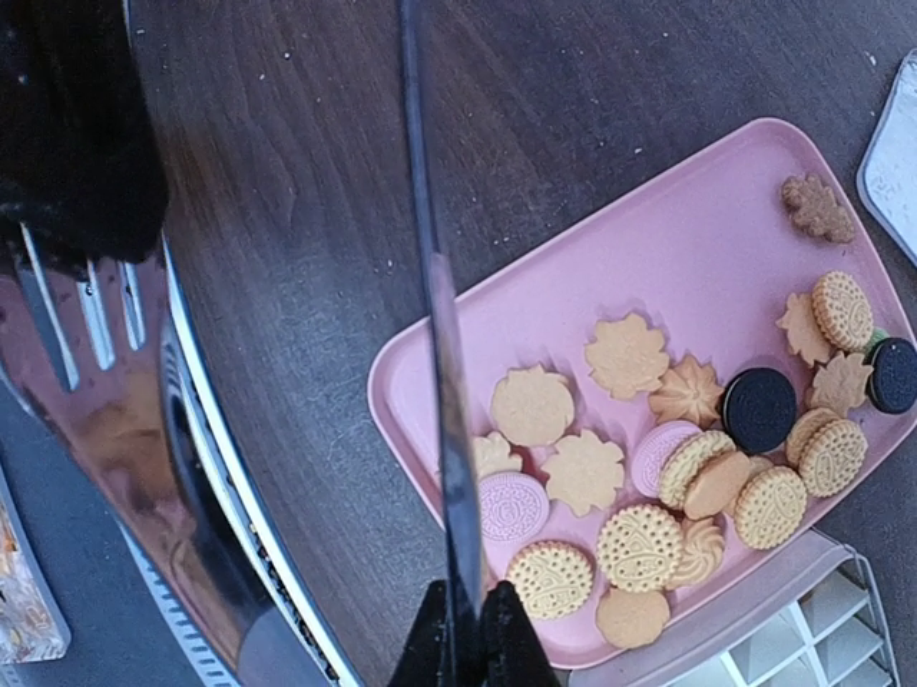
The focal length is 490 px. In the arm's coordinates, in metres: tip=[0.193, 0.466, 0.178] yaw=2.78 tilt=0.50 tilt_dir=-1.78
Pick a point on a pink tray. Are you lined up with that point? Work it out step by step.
Pink tray: at (698, 251)
Going straight down, the gripper lands at: (473, 599)
Gap right in the image ~ 0.113 m
Gap up in the image ~ 0.113 m
Image right, in the arm's axes = (cos(yaw), sin(yaw)) = (cos(2.78), sin(2.78)) = (-0.935, 0.354)
Image up, in the arm's axes = (-sin(yaw), cos(yaw)) = (-0.354, -0.935)
Move = gap right * image right + gap up * image up = 0.113 * (-0.935, 0.354) + 0.113 * (-0.354, -0.935) = (-0.146, -0.066) m
New position = tip + move = (0.193, 0.466) + (-0.146, -0.066) = (0.047, 0.400) m
Length of the move = sqrt((-0.146)**2 + (-0.066)**2) = 0.160 m
Lined up (within 0.02 m)? 0.160 >= 0.02, so no
